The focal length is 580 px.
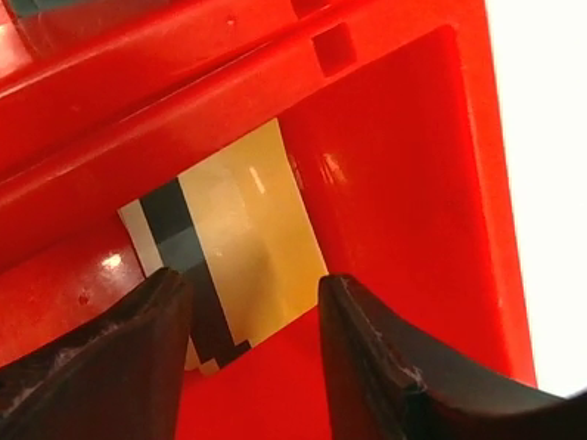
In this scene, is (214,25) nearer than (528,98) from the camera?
Yes

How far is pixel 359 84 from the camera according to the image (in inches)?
5.26

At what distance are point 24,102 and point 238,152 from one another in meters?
0.10

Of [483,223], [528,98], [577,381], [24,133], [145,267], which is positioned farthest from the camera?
[577,381]

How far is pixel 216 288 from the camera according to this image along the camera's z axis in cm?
18.1

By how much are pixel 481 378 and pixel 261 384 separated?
11.6cm

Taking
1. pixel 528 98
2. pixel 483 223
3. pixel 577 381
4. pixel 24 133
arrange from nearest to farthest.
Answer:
pixel 24 133 → pixel 483 223 → pixel 528 98 → pixel 577 381

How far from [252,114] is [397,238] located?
77 mm

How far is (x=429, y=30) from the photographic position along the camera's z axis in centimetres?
10.3

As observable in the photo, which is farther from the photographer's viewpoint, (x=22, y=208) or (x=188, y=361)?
(x=188, y=361)

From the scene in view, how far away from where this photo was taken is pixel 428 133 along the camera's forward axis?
124mm

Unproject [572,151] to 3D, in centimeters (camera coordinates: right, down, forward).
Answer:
(12.8, -3.2, 27.0)

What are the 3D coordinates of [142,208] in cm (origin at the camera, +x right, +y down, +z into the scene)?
(-4.2, -0.3, 16.0)

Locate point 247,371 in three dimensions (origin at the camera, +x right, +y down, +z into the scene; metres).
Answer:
(-0.015, 0.050, 0.191)

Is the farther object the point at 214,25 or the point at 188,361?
the point at 188,361

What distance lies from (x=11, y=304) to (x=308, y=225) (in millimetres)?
93

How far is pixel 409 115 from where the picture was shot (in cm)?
12.6

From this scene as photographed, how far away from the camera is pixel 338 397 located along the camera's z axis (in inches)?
4.91

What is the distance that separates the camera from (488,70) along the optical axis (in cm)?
11.3

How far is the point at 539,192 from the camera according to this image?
266mm

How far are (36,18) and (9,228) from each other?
72mm

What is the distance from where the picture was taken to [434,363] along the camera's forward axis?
0.281 feet

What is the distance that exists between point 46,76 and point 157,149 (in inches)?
0.73
